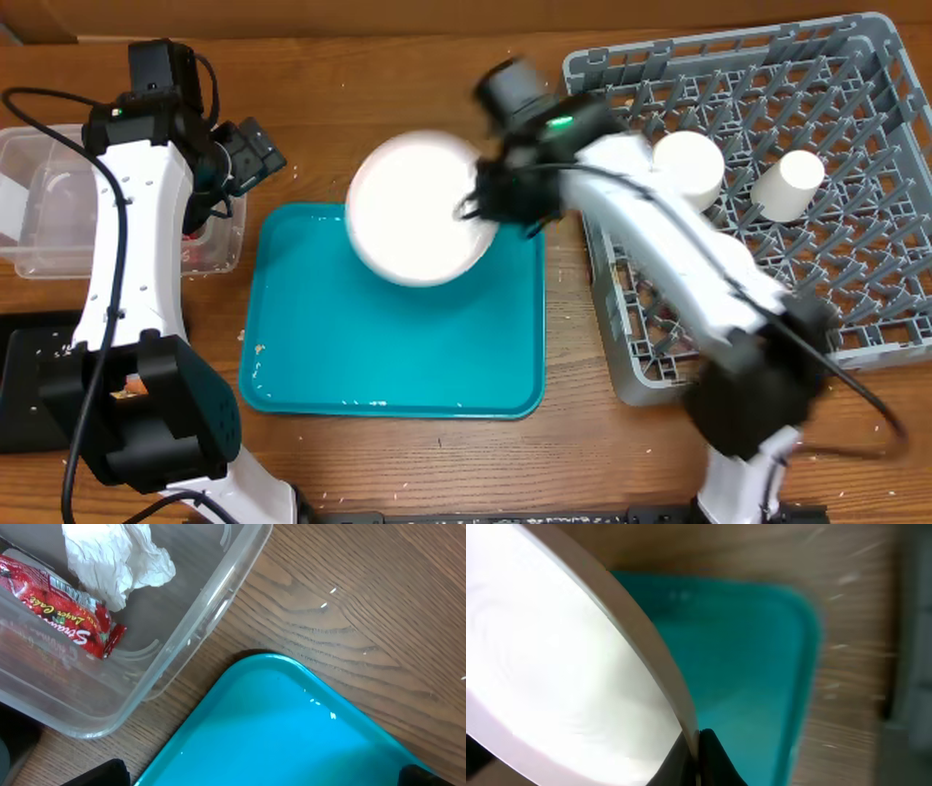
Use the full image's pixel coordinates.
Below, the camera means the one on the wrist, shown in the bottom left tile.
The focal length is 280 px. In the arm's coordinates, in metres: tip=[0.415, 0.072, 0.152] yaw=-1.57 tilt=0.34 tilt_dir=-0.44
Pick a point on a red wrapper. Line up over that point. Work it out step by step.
Red wrapper: at (52, 601)
Spot straight below the gripper: (236, 688)
Offset right in the picture ~ -0.127 m
Offset up in the picture ~ 0.067 m
Picture right, in the arm's axes = (cos(yaw), sin(yaw)) = (cos(-1.57), sin(-1.57)) = (0.001, -1.000)
Picture up, in the arm's axes = (-sin(yaw), cos(yaw)) = (1.000, 0.001)
Move = offset right * picture right + offset up * picture up = -0.127 * (0.001, -1.000) + 0.067 * (1.000, 0.001) = (0.067, 0.127) m
New position = tip + move = (0.415, 0.072) + (0.067, 0.127) = (0.482, 0.199) m
Distance to move = sqrt(0.067**2 + 0.127**2) = 0.144 m
Lined up already (within 0.02 m)? 0.144 >= 0.02, so no
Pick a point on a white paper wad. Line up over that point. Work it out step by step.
White paper wad: at (116, 557)
Spot straight below the gripper: (236, 688)
Offset right in the picture ~ -0.079 m
Offset up in the picture ~ 0.094 m
Picture right, in the arm's axes = (cos(yaw), sin(yaw)) = (cos(-1.57), sin(-1.57)) = (0.001, -1.000)
Picture up, in the arm's axes = (-sin(yaw), cos(yaw)) = (1.000, 0.001)
Move = offset right * picture right + offset up * picture up = -0.079 * (0.001, -1.000) + 0.094 * (1.000, 0.001) = (0.094, 0.079) m
New position = tip + move = (0.415, 0.072) + (0.094, 0.079) = (0.509, 0.151) m
Distance to move = sqrt(0.094**2 + 0.079**2) = 0.123 m
Lined up already (within 0.02 m)? 0.123 >= 0.02, so no
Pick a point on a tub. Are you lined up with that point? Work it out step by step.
Tub: at (194, 622)
Spot straight below the gripper: (236, 688)
Offset right in the picture ~ -0.026 m
Offset up in the picture ~ 0.053 m
Picture right, in the arm's axes = (cos(yaw), sin(yaw)) = (cos(-1.57), sin(-1.57)) = (0.001, -1.000)
Picture up, in the arm's axes = (-sin(yaw), cos(yaw)) = (1.000, 0.001)
Move = offset right * picture right + offset up * picture up = -0.026 * (0.001, -1.000) + 0.053 * (1.000, 0.001) = (0.053, 0.026) m
New position = tip + move = (0.415, 0.072) + (0.053, 0.026) = (0.468, 0.098) m
Distance to move = sqrt(0.053**2 + 0.026**2) = 0.059 m
Lined up (within 0.02 m)? 0.059 >= 0.02, so no
